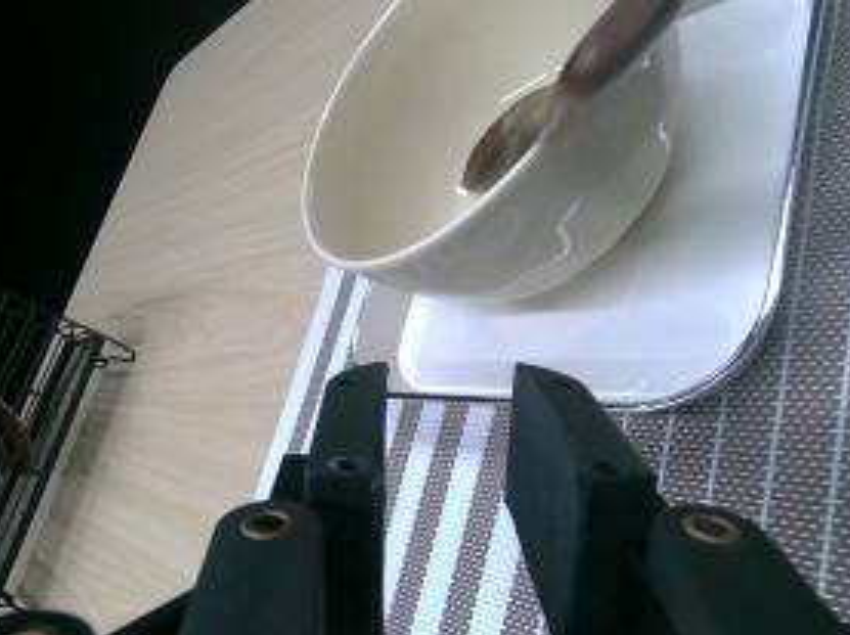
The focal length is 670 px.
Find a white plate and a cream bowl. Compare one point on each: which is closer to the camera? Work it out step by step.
White plate: at (652, 326), depth ≈ 18.6 cm
Cream bowl: at (452, 56), depth ≈ 23.4 cm
Depths: 18.6 < 23.4
Closer to the camera: white plate
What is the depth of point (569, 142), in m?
0.153
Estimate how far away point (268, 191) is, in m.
0.429
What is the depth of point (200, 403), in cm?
38.5
